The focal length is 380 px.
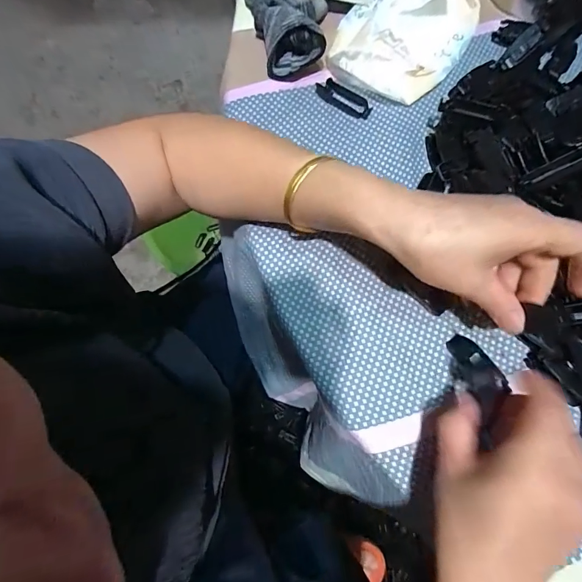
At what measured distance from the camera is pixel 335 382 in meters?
0.29

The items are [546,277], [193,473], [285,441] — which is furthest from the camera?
[285,441]

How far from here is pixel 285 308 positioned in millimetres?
309

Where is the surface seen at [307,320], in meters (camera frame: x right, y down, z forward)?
(0.013, 0.024, 0.305)

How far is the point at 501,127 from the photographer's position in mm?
308

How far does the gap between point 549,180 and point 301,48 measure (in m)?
0.25

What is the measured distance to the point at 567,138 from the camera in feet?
0.94

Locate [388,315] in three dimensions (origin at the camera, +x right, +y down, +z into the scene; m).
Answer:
(0.079, 0.020, 0.307)

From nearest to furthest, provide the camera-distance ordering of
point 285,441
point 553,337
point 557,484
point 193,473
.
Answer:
point 557,484 → point 553,337 → point 193,473 → point 285,441

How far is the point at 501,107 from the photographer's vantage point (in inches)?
12.23

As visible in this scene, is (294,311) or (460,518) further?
(294,311)

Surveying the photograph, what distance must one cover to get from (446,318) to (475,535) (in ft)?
0.51

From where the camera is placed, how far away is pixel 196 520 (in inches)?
12.99

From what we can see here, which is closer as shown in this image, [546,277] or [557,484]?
[557,484]

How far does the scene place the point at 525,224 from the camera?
206 millimetres

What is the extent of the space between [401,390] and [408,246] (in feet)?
0.41

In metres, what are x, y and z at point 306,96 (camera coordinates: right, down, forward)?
(0.015, -0.188, 0.366)

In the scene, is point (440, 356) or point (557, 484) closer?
point (557, 484)

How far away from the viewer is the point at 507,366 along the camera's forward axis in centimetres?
29.5

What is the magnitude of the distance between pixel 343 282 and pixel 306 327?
0.05 metres

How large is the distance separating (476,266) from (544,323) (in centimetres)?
11.8

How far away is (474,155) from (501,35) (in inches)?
6.83

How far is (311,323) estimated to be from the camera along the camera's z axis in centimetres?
30.4
